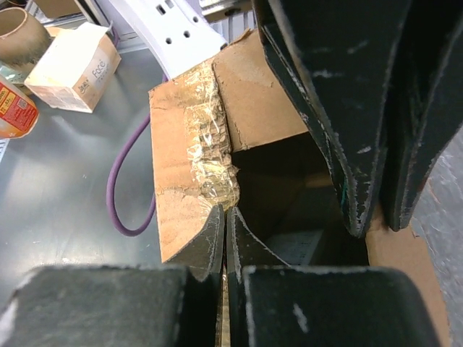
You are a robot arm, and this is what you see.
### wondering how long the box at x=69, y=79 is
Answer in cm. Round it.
18

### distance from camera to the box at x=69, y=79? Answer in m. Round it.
0.45

